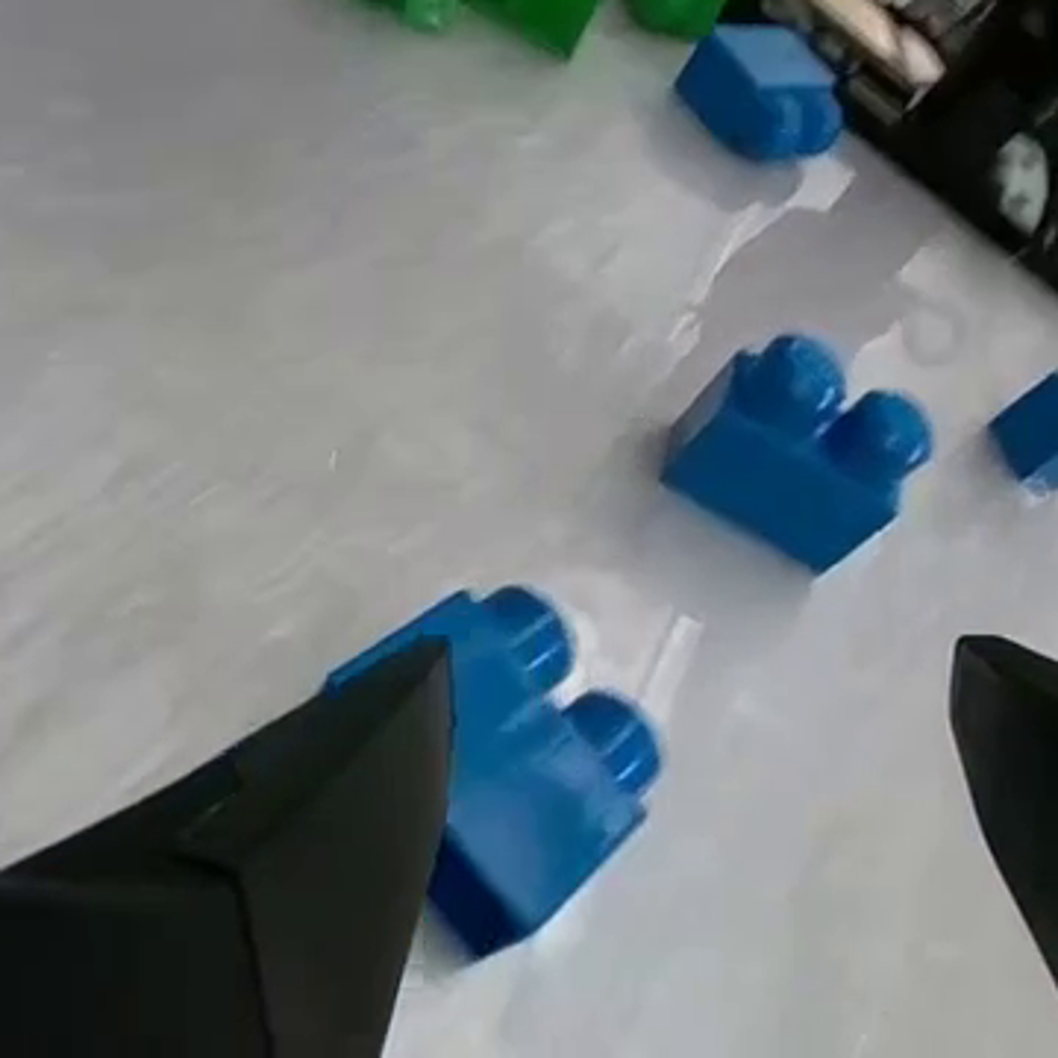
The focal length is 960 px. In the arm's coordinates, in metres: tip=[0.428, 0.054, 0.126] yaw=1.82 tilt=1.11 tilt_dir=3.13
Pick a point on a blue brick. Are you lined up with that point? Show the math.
Blue brick: pixel (518, 771)
Going straight down, the gripper lands at: (376, 954)
Error right in the image ≈ 0.016 m
Error up in the image ≈ 0.030 m
Image right, in the arm's axes = (cos(yaw), sin(yaw)) = (cos(1.82), sin(1.82)) = (-0.247, 0.969)
Image up, in the arm's axes = (-sin(yaw), cos(yaw)) = (-0.969, -0.247)
Move = error right × image right + error up × image up = 0.016 × (-0.247, 0.969) + 0.030 × (-0.969, -0.247) = (-0.033, 0.008) m
Goal = tip + move = (0.428, 0.054) + (-0.033, 0.008) = (0.395, 0.062) m
Distance to move = √((-0.033)² + 0.008²) = 0.034 m
Lined up (within 0.02 m)? 0.034 ≥ 0.02, so no
